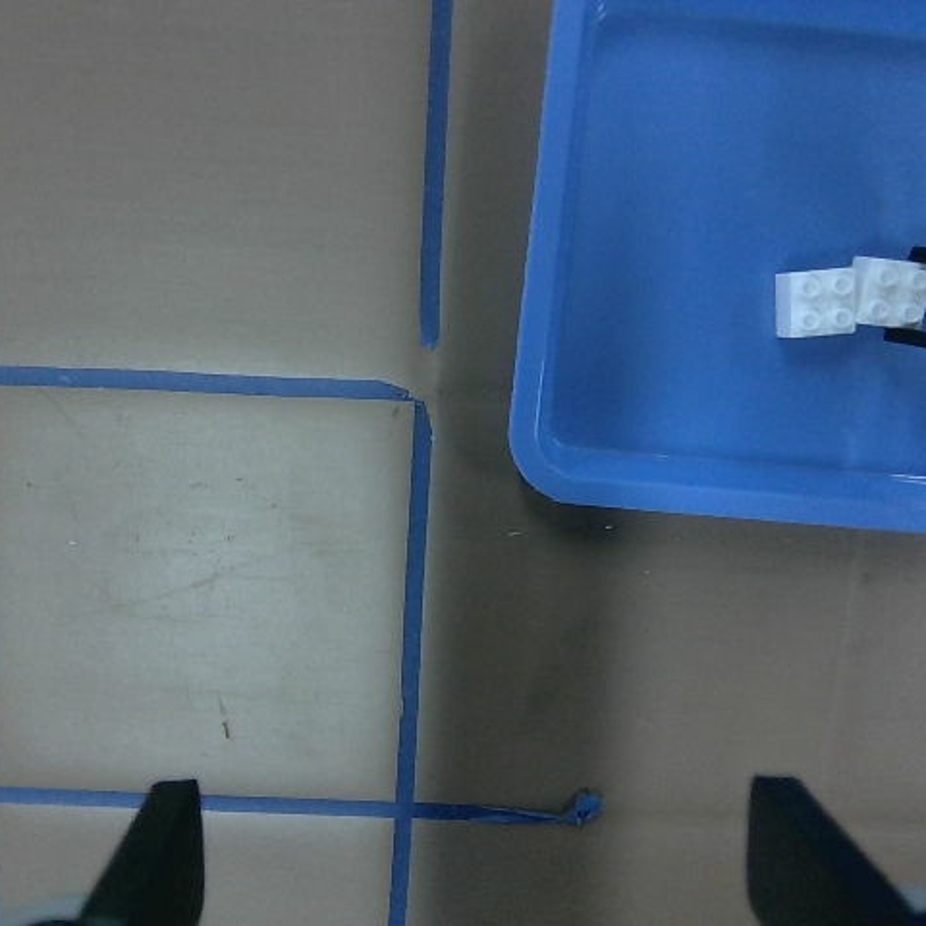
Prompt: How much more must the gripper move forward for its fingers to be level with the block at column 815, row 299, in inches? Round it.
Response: Still 11 in.

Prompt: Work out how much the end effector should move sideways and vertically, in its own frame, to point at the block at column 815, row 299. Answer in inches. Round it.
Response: Move 7 in to the right and 4 in up.

